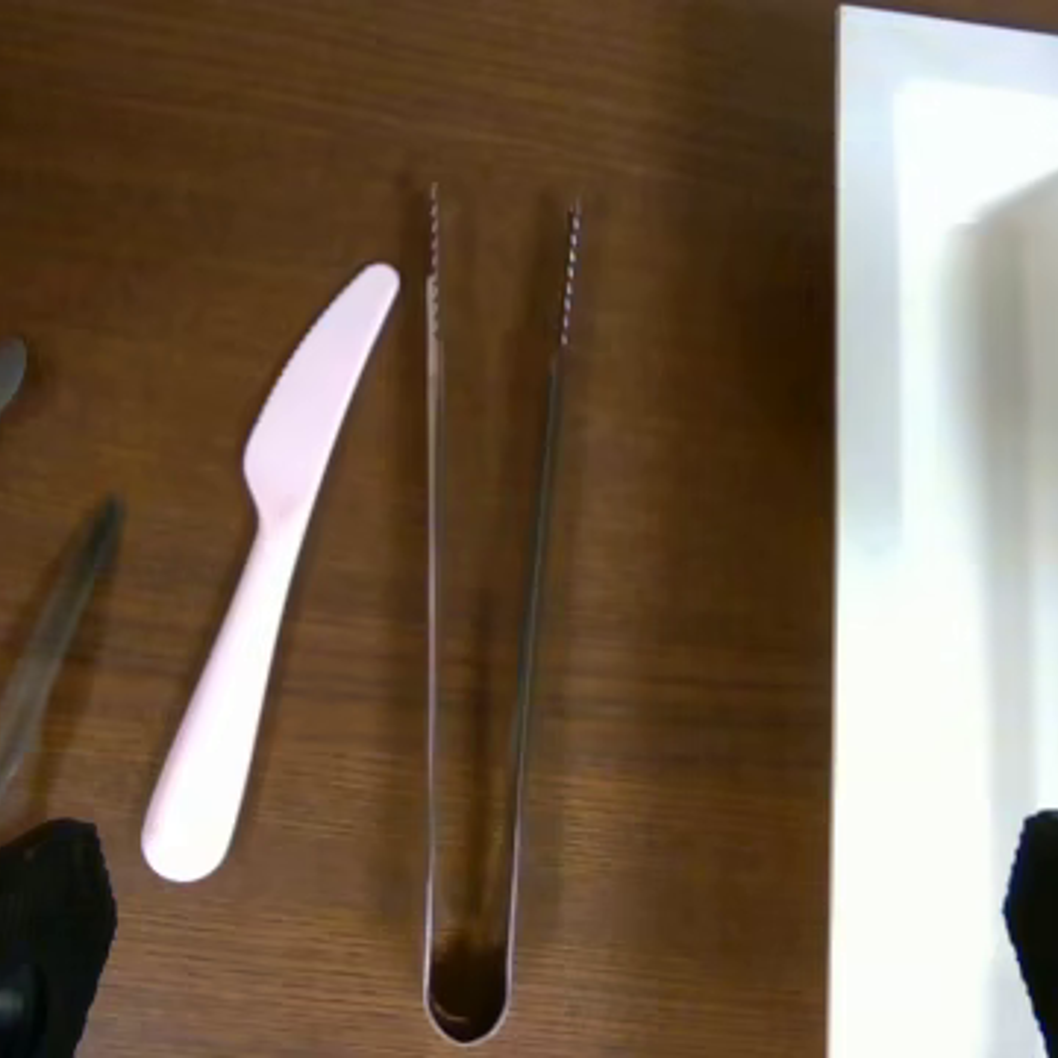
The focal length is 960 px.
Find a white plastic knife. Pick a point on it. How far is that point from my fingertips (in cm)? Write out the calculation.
Where the fingertips would meet: pixel (556, 869), depth ≈ 9.5 cm
White plastic knife: pixel (301, 424), depth ≈ 26.3 cm
Ahead = object depth - fingertip depth = 26.3 - 9.5 = 16.8 cm
Right of the fingertips ≈ -7.2 cm
Down from the fingertips ≈ -6.3 cm
Straight-line distance = √(ahead² + right² + down²) = √(16.8² + (-7.2)² + (-6.3)²) = 19.3 cm
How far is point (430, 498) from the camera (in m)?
0.266
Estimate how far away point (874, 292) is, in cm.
23.6
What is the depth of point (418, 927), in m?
0.246
